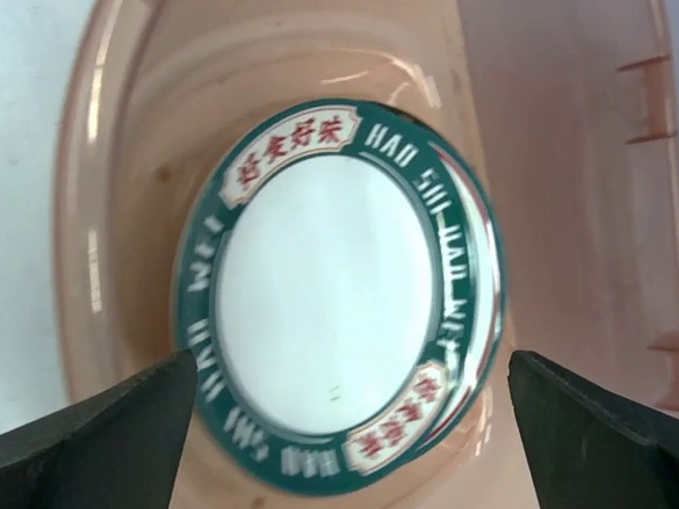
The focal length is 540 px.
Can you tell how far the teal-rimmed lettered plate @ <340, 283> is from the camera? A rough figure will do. 314 mm
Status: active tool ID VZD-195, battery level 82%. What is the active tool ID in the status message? VZD-195
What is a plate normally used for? Serving or holding food
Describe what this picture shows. A round white plate with a dark green, lettered rim sits in a translucent pinkish-brown container, with two dark gripper fingers at the bottom of the view.
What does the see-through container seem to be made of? It seems to be made of translucent plastic.
